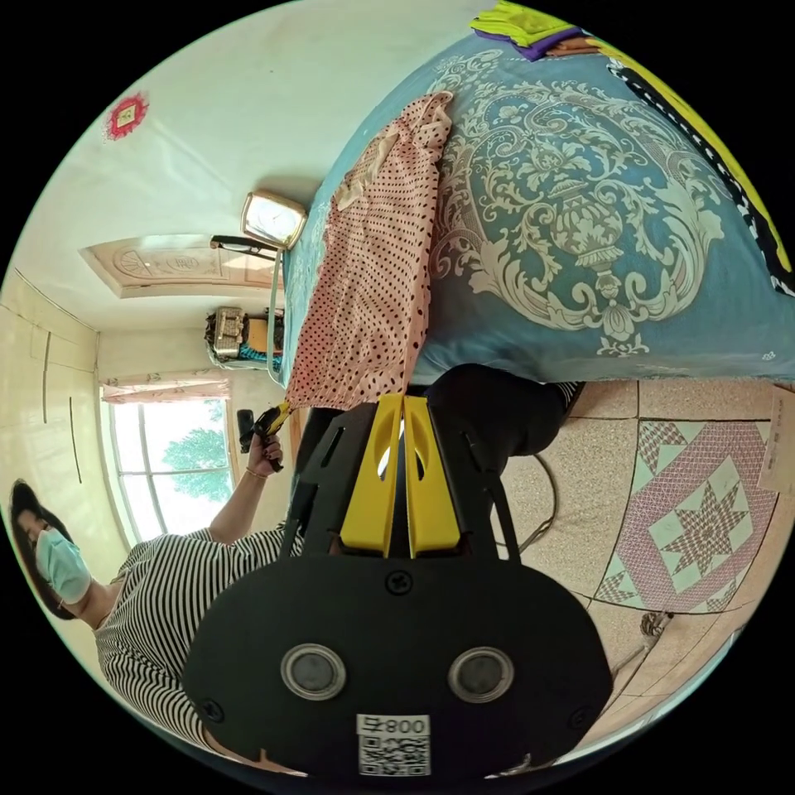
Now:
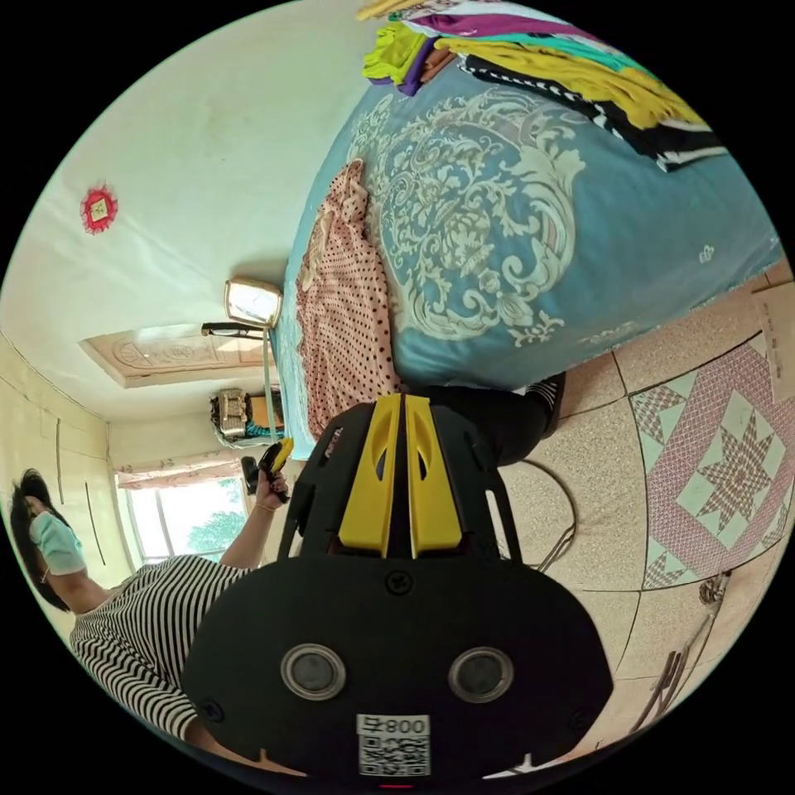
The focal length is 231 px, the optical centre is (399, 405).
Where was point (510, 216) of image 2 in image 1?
[646, 234]
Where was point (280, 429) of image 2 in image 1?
[277, 356]
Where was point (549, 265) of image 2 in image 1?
[667, 300]
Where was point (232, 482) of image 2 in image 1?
[216, 401]
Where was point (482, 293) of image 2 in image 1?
[596, 293]
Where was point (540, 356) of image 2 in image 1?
[604, 366]
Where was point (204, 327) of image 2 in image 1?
[214, 239]
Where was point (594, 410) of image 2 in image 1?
[603, 420]
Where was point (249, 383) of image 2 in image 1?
[251, 303]
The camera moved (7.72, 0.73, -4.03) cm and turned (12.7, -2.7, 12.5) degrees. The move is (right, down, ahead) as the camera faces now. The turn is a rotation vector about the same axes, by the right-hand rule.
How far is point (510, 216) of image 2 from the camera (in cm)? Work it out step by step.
In image 1: (646, 234)
Lens distortion: too large to triangulate
Depth ≈ 15.2 cm
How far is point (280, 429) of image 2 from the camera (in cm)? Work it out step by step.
In image 1: (277, 356)
Lens distortion: too large to triangulate
Depth ≈ 285.8 cm
